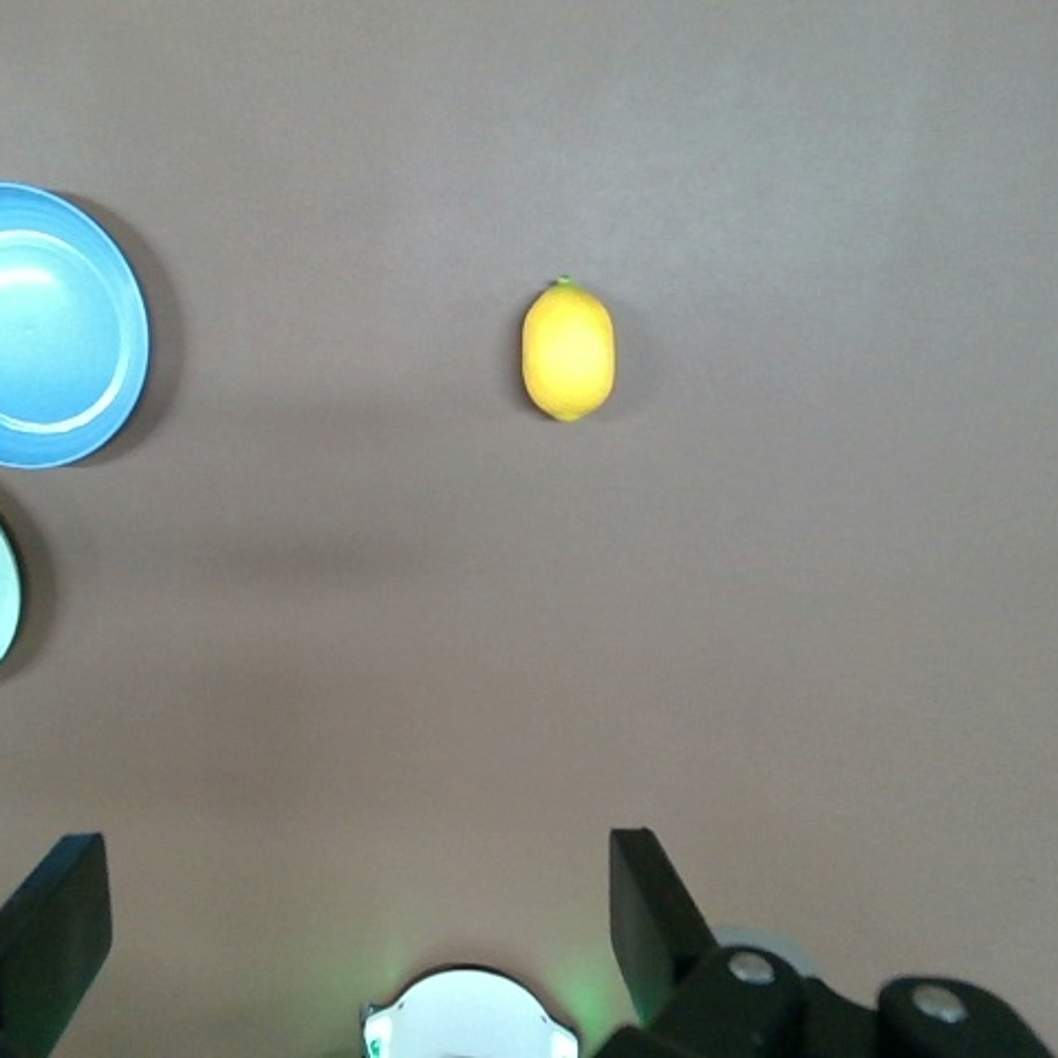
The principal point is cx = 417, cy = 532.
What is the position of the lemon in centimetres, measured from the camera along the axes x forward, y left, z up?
(53.6, -9.4, 11.9)

